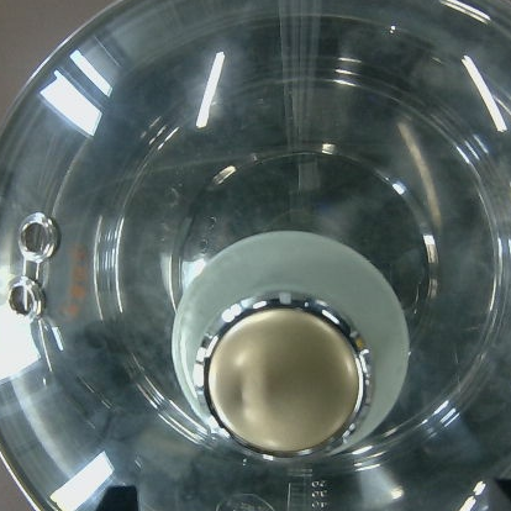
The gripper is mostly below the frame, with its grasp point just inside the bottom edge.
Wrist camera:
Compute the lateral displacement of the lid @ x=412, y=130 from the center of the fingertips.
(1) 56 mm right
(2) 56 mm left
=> (1) 56 mm right
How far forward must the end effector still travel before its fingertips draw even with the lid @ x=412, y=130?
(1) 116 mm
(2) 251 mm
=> (1) 116 mm
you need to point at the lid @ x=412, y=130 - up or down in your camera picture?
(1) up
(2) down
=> (1) up
